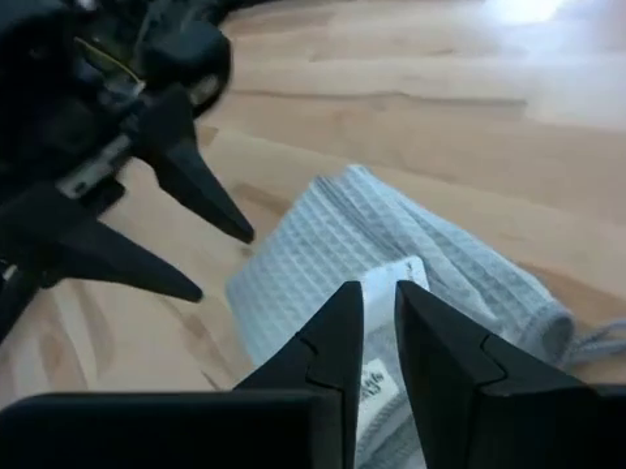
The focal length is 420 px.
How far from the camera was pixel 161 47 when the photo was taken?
0.211m

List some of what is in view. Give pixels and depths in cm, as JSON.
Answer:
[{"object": "towel", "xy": [360, 254], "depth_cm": 24.1}]

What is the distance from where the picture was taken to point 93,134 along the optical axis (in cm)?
19.9

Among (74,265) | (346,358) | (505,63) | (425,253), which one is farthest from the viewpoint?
(505,63)

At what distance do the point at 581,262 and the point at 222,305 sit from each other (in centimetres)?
22.9

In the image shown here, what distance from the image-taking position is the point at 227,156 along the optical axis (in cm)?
41.6

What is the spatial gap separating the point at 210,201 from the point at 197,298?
4.5cm

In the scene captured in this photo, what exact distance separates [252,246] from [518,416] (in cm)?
28.0

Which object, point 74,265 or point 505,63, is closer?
point 74,265

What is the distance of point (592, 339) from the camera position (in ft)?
0.500

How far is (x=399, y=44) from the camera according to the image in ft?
1.044

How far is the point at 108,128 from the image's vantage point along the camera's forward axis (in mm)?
204

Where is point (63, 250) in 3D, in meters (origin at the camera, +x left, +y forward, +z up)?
(0.101, 0.180, -0.007)

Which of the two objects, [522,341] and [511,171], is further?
[511,171]

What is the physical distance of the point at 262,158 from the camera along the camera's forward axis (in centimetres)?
37.0

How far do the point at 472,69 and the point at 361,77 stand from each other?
9.7 cm

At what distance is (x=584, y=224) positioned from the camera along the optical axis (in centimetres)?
17.2

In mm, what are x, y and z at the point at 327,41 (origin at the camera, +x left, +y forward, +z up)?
(-14, 395, 180)
